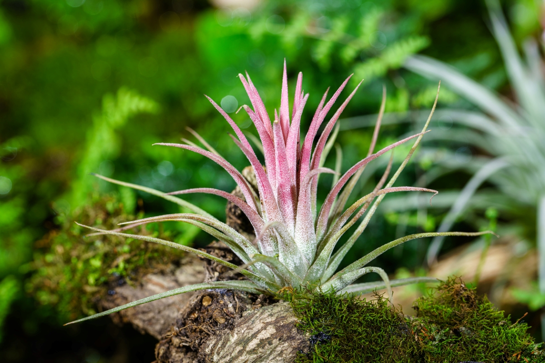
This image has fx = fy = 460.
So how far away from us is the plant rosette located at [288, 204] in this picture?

12.5cm

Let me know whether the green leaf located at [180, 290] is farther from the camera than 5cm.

yes

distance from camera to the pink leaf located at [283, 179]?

12.3cm

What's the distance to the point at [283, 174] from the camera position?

12.2cm

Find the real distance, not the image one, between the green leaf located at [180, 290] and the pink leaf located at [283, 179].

3.9cm

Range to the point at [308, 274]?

12.5cm

